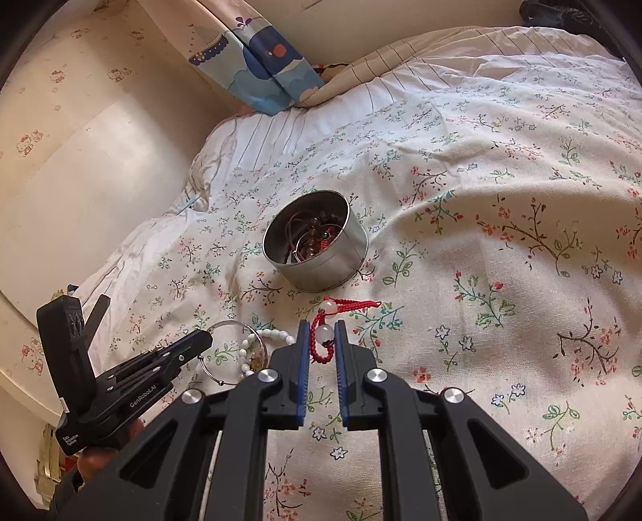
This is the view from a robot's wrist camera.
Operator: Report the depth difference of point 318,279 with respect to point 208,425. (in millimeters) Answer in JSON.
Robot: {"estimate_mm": 171}
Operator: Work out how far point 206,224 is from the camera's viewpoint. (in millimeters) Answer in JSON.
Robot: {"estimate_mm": 529}
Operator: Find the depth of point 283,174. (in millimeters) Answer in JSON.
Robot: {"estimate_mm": 501}
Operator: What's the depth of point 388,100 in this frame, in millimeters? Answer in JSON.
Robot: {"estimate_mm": 453}
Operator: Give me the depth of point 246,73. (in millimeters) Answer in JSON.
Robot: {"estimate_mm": 682}
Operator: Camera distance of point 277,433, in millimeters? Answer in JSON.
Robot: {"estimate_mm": 155}
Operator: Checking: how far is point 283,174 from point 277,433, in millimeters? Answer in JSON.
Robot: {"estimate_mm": 480}
